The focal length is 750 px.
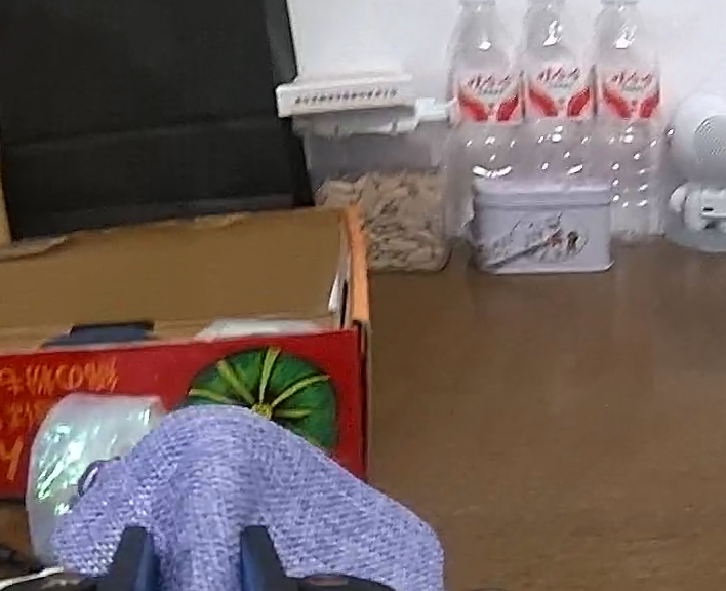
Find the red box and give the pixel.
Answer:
[29,434]

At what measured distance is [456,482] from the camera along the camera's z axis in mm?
297

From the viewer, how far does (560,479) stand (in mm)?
293

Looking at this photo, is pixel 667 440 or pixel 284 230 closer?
pixel 667 440

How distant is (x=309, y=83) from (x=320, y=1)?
17.0 centimetres

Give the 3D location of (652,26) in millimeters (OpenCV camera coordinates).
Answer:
(277, -247, 641)

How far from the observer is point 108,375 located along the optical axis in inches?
10.21

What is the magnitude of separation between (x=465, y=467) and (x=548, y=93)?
1.338 ft

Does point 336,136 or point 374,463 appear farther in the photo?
point 336,136

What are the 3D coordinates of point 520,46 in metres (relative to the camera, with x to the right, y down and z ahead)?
(0.145, -0.217, 0.640)

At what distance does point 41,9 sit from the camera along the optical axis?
57.4 cm

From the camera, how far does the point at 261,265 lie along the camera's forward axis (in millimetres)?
483

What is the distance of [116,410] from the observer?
23.1cm

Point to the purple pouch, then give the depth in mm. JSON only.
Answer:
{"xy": [253, 506], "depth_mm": 144}

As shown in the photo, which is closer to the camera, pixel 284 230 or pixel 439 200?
pixel 284 230

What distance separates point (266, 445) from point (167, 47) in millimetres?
492

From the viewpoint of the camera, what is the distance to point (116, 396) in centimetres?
26.2

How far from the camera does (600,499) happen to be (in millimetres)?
277

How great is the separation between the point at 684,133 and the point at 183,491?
59.8 cm
